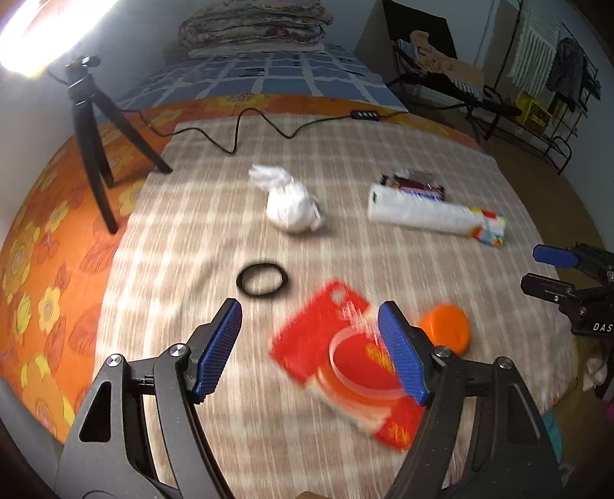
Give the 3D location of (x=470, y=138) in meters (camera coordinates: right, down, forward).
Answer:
(0.438, -0.280, 0.481)

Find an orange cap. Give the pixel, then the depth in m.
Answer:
(447, 332), 0.158 m

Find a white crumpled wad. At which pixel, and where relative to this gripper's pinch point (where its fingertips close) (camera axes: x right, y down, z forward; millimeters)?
(291, 203), offset (-14, -69, 76)

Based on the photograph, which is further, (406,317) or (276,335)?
(406,317)

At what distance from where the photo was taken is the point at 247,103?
0.40m

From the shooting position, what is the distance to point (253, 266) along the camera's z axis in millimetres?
196

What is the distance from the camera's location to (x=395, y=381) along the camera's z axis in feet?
0.45

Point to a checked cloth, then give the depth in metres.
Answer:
(184,238), 0.210 metres

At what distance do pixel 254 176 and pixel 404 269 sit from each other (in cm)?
16.8

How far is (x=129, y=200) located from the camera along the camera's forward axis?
0.789 feet

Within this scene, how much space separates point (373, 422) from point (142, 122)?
23.63 inches

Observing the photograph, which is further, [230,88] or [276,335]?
[230,88]

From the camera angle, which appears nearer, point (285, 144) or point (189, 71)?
point (285, 144)

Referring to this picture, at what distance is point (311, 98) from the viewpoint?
1.415 feet

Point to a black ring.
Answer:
(263, 279)

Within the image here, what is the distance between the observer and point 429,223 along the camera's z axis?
9.47 inches

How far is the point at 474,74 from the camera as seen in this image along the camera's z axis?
0.86 m

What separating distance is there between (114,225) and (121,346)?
0.466 feet

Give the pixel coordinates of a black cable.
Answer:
(236, 131)

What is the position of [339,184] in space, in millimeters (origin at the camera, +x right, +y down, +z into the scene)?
(37, -69, 271)

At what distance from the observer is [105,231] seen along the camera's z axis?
0.21 meters

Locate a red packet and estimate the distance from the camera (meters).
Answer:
(326,338), 0.153 meters

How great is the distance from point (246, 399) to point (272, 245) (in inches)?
5.32
